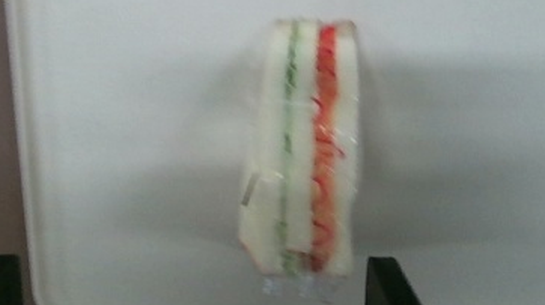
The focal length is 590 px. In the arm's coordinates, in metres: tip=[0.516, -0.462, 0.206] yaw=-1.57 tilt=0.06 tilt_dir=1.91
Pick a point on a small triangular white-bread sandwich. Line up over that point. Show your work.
Small triangular white-bread sandwich: at (303, 166)
Spot straight below the gripper: (237, 102)
Offset right in the picture ≈ 0.037 m
Offset up in the picture ≈ -0.018 m
Picture right, in the arm's axes = (cos(yaw), sin(yaw)) = (cos(-1.57), sin(-1.57)) = (0.001, -1.000)
Picture up, in the arm's axes = (-sin(yaw), cos(yaw)) = (1.000, 0.001)
Move = offset right × picture right + offset up × picture up = 0.037 × (0.001, -1.000) + (-0.018) × (1.000, 0.001) = (-0.018, -0.037) m
New position = tip + move = (0.516, -0.462) + (-0.018, -0.037) = (0.498, -0.499) m
Length of the move = √((-0.018)² + (-0.037)²) = 0.041 m
Lined up before the move (within 0.02 m)? 0.041 ≥ 0.02, so no
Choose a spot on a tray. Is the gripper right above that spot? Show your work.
Tray: at (511, 39)
Spot straight below the gripper: (237, 102)
Offset right in the picture ≈ 0.161 m
Offset up in the picture ≈ 0.038 m
Picture right, in the arm's axes = (cos(yaw), sin(yaw)) = (cos(-1.57), sin(-1.57)) = (0.001, -1.000)
Picture up, in the arm's axes = (-sin(yaw), cos(yaw)) = (1.000, 0.001)
Move = offset right × picture right + offset up × picture up = 0.161 × (0.001, -1.000) + 0.038 × (1.000, 0.001) = (0.038, -0.161) m
New position = tip + move = (0.516, -0.462) + (0.038, -0.161) = (0.554, -0.623) m
Length of the move = √(0.038² + (-0.161)²) = 0.165 m
Lined up (within 0.02 m)? 0.165 ≥ 0.02, so no
